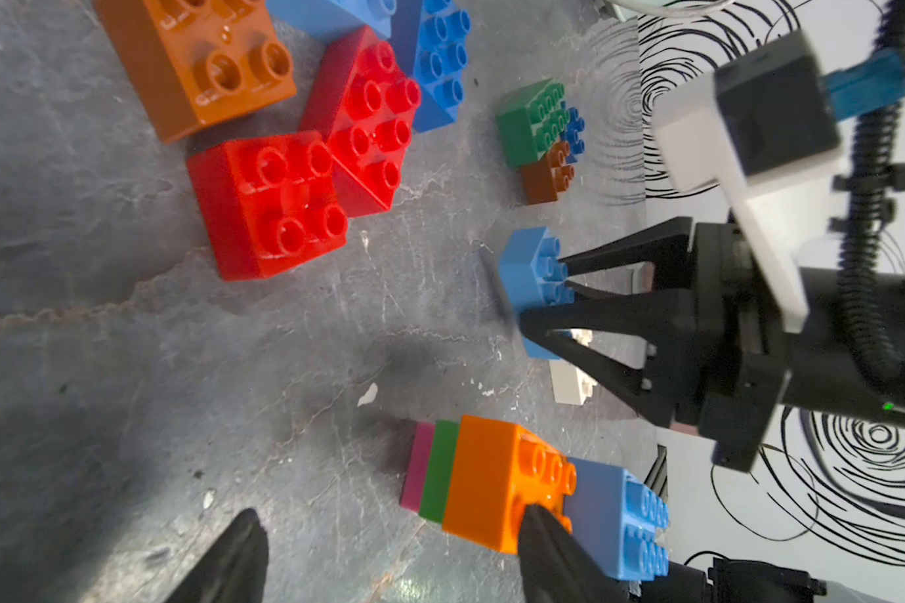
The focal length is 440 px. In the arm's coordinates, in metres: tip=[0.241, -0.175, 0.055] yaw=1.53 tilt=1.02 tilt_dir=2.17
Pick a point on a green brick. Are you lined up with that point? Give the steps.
Green brick: at (533, 117)
Where the gripper would land if lowered straight down: (254, 470)
Gap right in the image ≈ 0.168 m
Gap up in the image ≈ 0.144 m
Image right, in the arm's axes = (cos(yaw), sin(yaw)) = (cos(1.53), sin(1.53)) = (0.041, 0.999)
Image up, in the arm's axes = (-sin(yaw), cos(yaw)) = (-0.999, 0.041)
Move = gap right × image right + gap up × image up = 0.168 × (0.041, 0.999) + 0.144 × (-0.999, 0.041) = (-0.137, 0.174) m
Goal = tip + move = (0.241, -0.175) + (-0.137, 0.174) = (0.104, -0.001) m
Length of the move = √((-0.137)² + 0.174²) = 0.221 m
Lined up (within 0.02 m)? 0.221 ≥ 0.02, so no
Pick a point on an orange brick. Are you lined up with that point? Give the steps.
Orange brick: at (182, 13)
Where the gripper would land if lowered straight down: (254, 470)
Gap right in the image ≈ -0.035 m
Gap up in the image ≈ 0.100 m
Image right, in the arm's axes = (cos(yaw), sin(yaw)) = (cos(1.53), sin(1.53)) = (0.041, 0.999)
Image up, in the arm's axes = (-sin(yaw), cos(yaw)) = (-0.999, 0.041)
Move = gap right × image right + gap up × image up = -0.035 × (0.041, 0.999) + 0.100 × (-0.999, 0.041) = (-0.101, -0.031) m
Goal = tip + move = (0.241, -0.175) + (-0.101, -0.031) = (0.140, -0.206) m
Length of the move = √((-0.101)² + (-0.031)²) = 0.106 m
Lined up (within 0.02 m)? 0.106 ≥ 0.02, so no
